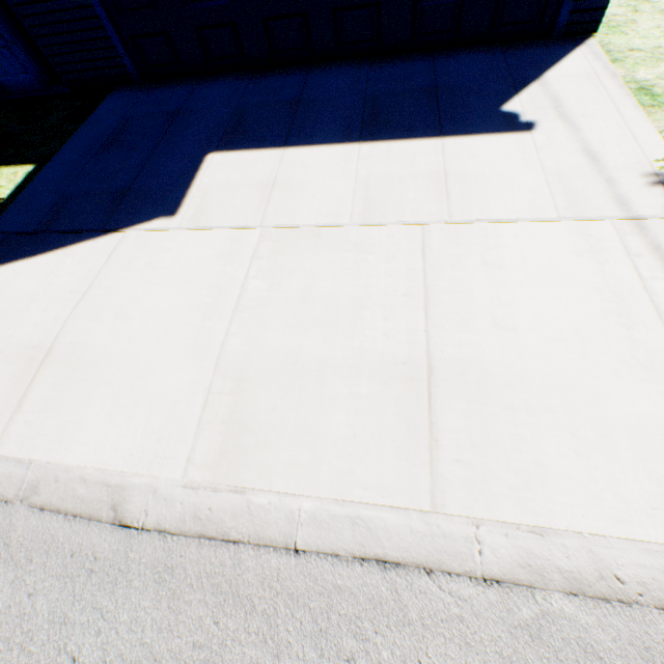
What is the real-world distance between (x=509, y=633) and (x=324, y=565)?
1278mm

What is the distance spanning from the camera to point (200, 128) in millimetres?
6250

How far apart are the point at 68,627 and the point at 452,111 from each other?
25.0 feet

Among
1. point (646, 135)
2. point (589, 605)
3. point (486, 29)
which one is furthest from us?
point (486, 29)

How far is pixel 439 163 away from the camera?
4.79 m

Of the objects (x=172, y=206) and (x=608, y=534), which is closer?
(x=608, y=534)

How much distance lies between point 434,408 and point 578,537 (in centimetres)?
130

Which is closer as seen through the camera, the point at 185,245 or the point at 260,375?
the point at 260,375

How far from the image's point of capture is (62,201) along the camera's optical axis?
5.56 metres

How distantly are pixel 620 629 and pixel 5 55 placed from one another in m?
13.6

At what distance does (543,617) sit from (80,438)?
161 inches

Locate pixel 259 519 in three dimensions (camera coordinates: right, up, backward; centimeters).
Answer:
(-59, -152, -270)

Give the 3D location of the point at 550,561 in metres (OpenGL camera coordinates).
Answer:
(1.53, -1.61, -2.32)

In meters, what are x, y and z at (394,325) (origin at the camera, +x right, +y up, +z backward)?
(0.65, 0.07, -3.43)

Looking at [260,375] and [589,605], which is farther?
[260,375]

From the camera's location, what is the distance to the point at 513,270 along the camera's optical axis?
363 centimetres

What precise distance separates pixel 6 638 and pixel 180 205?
4.96 meters

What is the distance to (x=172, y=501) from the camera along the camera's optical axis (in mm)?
2848

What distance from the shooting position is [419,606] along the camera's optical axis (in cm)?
229

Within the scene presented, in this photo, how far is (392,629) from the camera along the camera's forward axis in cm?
225

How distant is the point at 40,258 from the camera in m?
4.82

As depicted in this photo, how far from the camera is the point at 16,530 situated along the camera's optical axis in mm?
2900

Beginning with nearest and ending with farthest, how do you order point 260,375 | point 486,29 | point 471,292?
point 260,375 < point 471,292 < point 486,29
